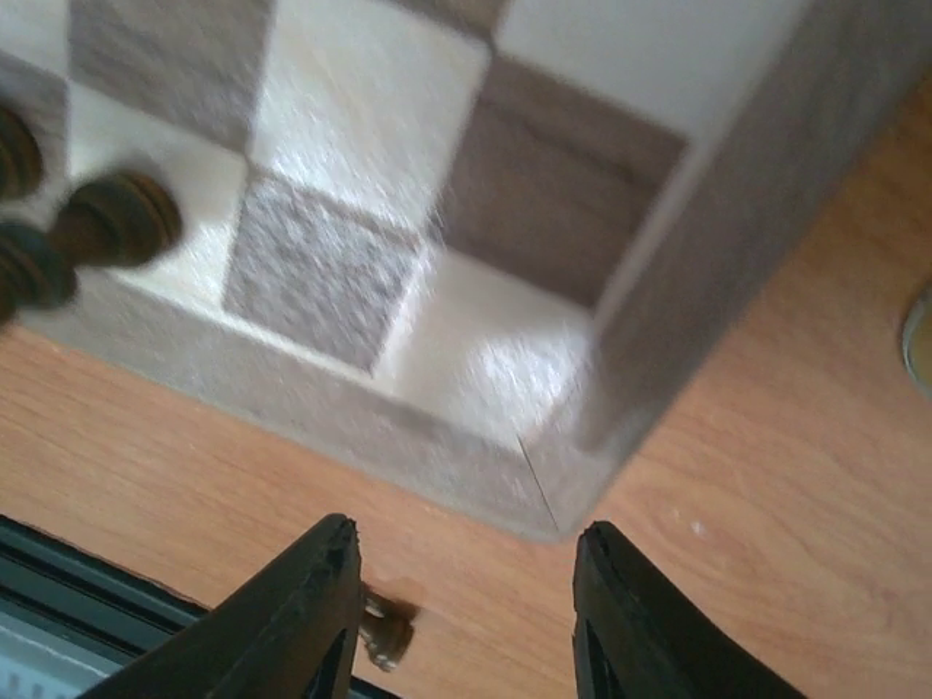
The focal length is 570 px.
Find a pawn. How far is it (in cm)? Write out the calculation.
Position in the image: (21, 144)
Edges: (21, 121), (21, 197)
Apparent span = 197 - 121 = 76 px
Real span ≈ 1.2 cm
Distance = focal length * real span / apparent span = 570 * 1.2 / 76 = 9.0 cm
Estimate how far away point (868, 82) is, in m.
0.072
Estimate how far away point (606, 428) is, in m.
0.105
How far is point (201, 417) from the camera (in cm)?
15.5
